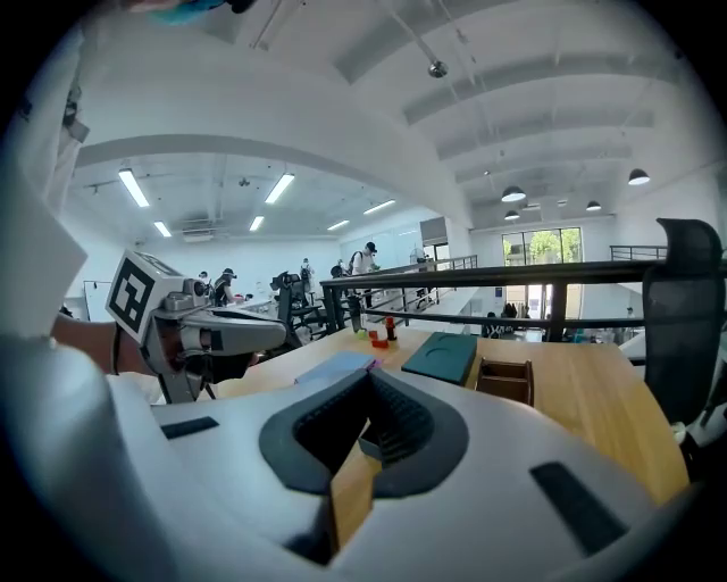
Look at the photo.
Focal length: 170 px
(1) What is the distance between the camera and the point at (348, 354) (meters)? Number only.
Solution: 0.58
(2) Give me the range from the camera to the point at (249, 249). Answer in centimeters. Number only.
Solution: 527
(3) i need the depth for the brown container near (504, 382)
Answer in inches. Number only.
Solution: 9
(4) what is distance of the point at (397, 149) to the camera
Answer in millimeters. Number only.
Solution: 2311
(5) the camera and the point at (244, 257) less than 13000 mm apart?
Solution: Yep
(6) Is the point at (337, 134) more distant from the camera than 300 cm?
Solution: Nope
